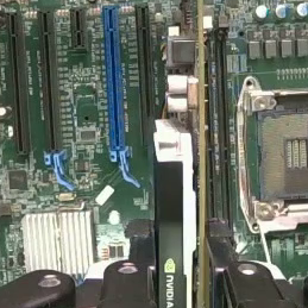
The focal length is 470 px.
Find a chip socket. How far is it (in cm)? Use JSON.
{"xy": [295, 150], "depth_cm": 30.6}
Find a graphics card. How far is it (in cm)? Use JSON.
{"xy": [174, 181], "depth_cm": 13.0}
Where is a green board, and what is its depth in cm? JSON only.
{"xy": [69, 145], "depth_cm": 30.4}
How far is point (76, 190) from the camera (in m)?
0.306
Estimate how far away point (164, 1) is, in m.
0.301
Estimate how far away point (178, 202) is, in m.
0.130
